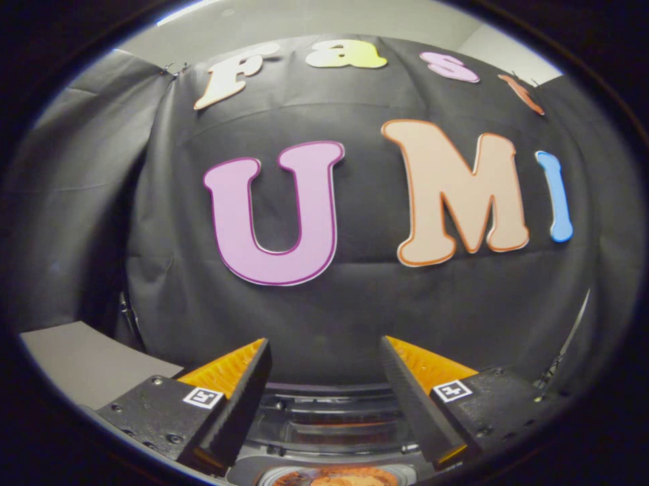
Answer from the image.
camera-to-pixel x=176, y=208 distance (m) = 0.43
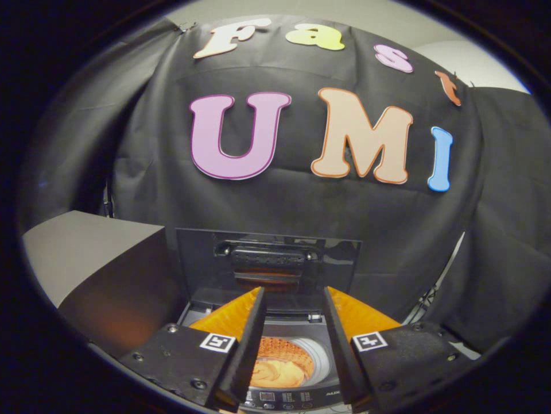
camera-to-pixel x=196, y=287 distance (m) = 0.35
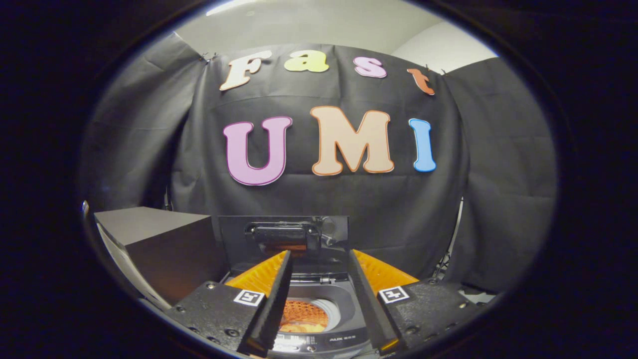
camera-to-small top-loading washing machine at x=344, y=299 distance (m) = 0.29
